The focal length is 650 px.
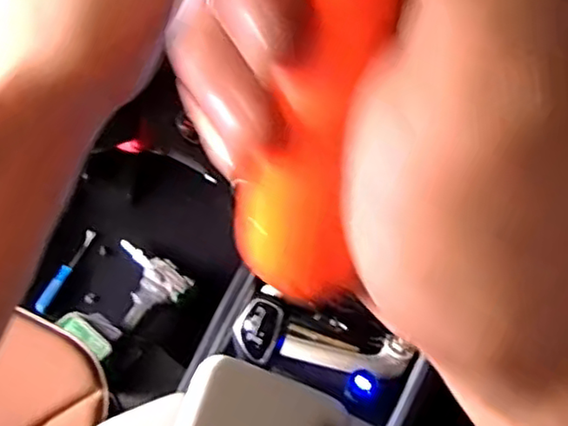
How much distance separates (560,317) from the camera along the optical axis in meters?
0.118

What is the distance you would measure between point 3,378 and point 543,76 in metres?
0.700

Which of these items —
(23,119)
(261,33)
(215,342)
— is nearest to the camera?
(261,33)

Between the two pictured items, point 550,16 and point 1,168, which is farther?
point 1,168

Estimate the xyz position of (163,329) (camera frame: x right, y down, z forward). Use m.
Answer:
(-0.219, 0.210, 1.155)

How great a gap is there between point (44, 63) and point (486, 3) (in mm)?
118

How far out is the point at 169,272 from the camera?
45.53 inches

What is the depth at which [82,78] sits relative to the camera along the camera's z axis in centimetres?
17.6

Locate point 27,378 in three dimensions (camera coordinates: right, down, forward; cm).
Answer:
(-27.7, 17.8, 68.1)

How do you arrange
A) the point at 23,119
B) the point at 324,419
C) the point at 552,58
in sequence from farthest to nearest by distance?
the point at 324,419, the point at 23,119, the point at 552,58

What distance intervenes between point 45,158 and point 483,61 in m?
0.146

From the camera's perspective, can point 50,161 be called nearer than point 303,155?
No

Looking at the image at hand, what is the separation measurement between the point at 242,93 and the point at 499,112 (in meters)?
0.048

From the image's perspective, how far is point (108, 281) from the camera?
3.901ft

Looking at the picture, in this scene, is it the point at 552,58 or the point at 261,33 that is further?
the point at 261,33

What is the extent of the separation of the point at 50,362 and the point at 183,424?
20.2 centimetres

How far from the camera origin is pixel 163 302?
44.16 inches

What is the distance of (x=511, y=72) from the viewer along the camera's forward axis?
9.8 centimetres

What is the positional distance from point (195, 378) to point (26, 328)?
212 mm

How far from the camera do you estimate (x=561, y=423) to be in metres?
0.142

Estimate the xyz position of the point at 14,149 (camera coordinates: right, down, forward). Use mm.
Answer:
(-83, -20, 192)

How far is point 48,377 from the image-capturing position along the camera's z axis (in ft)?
2.241

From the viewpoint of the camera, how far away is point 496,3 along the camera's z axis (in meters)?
0.097
